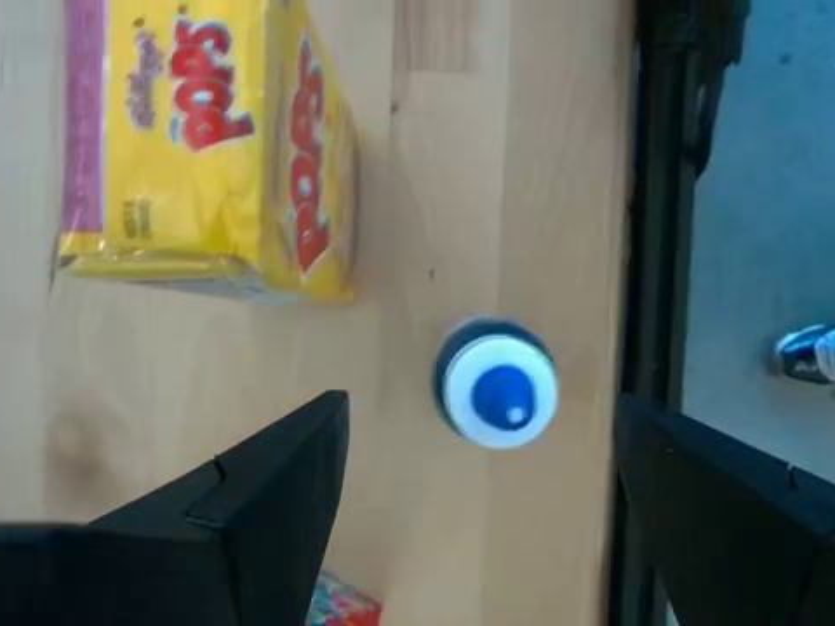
Is the yellow cereal carton at pixel (x=206, y=148) on the gripper's line, within 40 mm?

No.

fingertips to the yellow cereal carton at pixel (x=206, y=148), forward component along the gripper's pointing direction only?

Approximately 13 mm.

